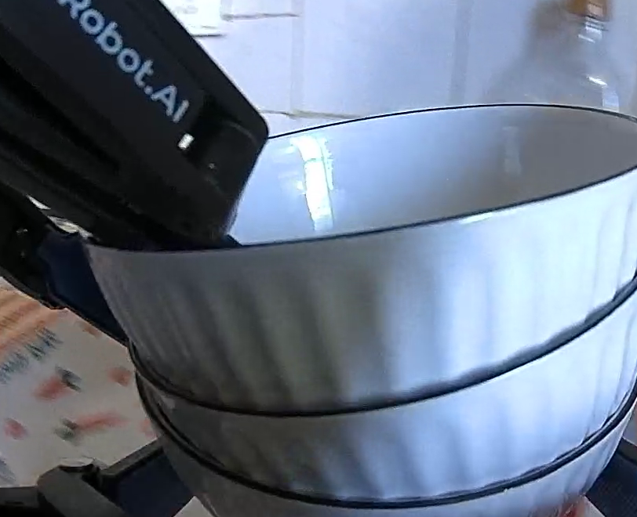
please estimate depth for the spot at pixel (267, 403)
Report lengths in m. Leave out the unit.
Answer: 0.075
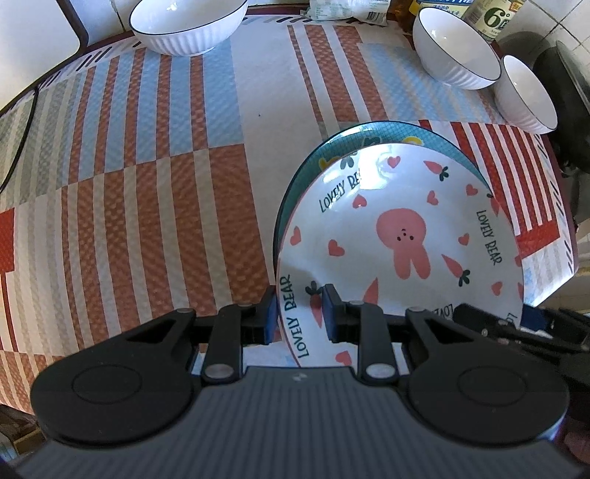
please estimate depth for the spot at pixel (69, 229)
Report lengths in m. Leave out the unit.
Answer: 0.184
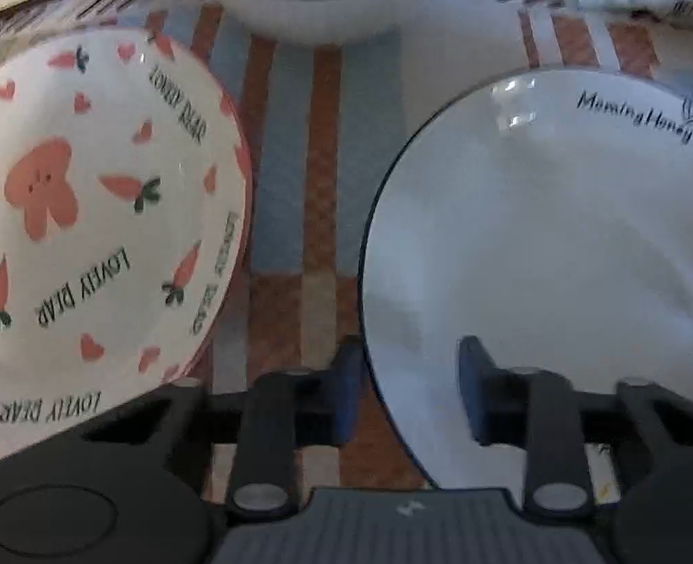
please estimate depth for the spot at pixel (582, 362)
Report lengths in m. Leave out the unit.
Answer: 0.172
